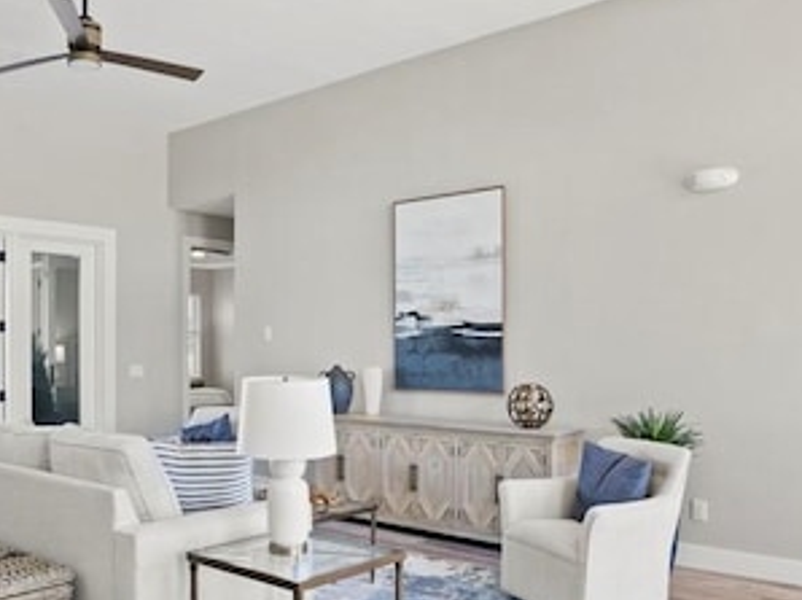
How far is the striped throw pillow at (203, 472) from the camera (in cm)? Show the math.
Opposite edges: (163, 469), (253, 470)
Physical size ≈ 35.4 cm
Size in the image = sqrt((253 - 163)^2 + (470 - 469)^2) = 90 px
Focal length ≈ 820 px
Distance from the camera = focal length * physical size / size in the image = 820 * 35.4 / 90 = 322.5 cm
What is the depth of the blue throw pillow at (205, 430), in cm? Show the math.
Opposite edges: (181, 430), (235, 427)
Physical size ≈ 30.9 cm
Size in the image = sqrt((235 - 181)^2 + (430 - 427)^2) = 54 px
Distance from the camera = focal length * physical size / size in the image = 820 * 30.9 / 54 = 469.2 cm
